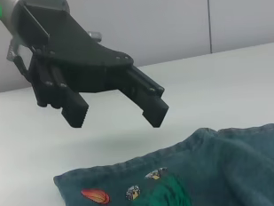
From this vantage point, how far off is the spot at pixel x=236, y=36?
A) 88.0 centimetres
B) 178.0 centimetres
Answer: A)
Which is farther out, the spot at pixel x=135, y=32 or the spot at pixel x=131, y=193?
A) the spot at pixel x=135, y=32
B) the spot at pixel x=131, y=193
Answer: A)
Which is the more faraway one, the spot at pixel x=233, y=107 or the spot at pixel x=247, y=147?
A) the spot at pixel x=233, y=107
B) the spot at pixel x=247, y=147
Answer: A)
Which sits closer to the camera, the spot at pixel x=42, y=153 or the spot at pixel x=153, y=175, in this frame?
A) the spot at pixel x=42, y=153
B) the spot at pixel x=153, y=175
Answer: B)
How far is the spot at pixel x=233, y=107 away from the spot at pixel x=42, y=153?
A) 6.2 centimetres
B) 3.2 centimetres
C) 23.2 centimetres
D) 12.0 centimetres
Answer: C)
